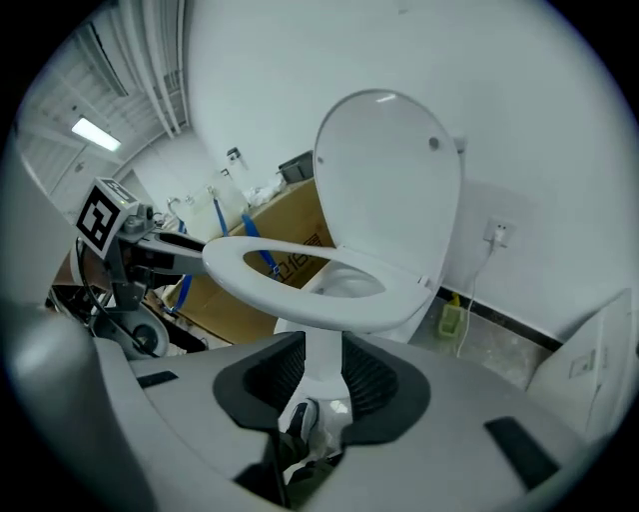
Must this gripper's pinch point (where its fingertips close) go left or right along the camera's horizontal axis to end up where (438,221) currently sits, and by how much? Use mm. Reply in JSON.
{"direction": "right", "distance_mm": 226}

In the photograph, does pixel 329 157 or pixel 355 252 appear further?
pixel 355 252

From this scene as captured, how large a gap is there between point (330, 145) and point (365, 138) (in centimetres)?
10.2

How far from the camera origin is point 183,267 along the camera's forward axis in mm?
149

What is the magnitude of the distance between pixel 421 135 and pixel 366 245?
315 millimetres

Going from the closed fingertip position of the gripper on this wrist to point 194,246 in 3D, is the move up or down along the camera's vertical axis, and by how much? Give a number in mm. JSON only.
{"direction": "up", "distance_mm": 71}

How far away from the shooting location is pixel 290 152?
79.4 cm

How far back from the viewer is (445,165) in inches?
6.89

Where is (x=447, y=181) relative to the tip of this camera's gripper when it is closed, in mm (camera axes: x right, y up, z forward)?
(209, 176, 80)

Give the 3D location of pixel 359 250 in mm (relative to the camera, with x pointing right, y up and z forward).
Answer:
(124, 24, 489)

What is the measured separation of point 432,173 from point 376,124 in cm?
13.5

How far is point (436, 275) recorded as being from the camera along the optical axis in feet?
1.019

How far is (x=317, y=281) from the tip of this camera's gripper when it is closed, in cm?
40.9

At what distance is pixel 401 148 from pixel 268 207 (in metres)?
0.417

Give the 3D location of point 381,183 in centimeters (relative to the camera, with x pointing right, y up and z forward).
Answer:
(12.7, 15.8, 29.0)

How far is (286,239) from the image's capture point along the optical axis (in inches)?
22.10

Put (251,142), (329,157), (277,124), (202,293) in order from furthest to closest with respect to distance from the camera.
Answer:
(251,142), (277,124), (202,293), (329,157)

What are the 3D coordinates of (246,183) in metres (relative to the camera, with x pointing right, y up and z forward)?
(-1.010, 0.988, 1.769)

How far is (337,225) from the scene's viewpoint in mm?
491

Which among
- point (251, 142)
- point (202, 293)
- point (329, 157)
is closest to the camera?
point (329, 157)

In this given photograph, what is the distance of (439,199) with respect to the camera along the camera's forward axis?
0.215 metres

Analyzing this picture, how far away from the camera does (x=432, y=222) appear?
0.251 metres

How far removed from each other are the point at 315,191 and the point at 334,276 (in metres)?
0.341

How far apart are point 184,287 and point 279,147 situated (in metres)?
0.934

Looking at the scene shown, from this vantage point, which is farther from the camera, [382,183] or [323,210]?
[323,210]

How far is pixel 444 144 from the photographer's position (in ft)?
0.516
